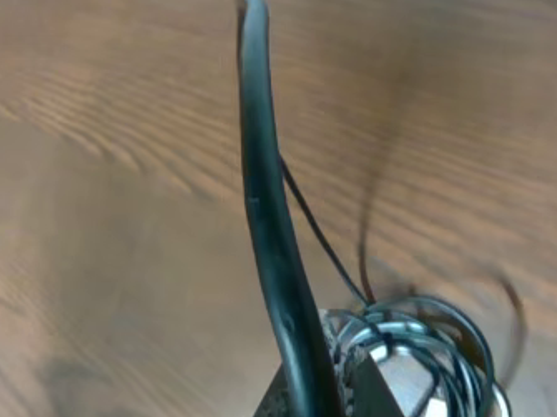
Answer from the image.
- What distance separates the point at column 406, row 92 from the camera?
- It's roughly 38.9 centimeters from the lens.
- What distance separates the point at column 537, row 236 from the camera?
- It's roughly 32.1 centimeters from the lens.
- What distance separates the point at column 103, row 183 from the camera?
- It's roughly 55.0 centimeters from the lens.
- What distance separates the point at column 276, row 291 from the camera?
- It's roughly 7.8 centimeters from the lens.
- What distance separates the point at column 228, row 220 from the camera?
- It's roughly 45.5 centimeters from the lens.
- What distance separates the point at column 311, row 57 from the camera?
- It's roughly 44.2 centimeters from the lens.
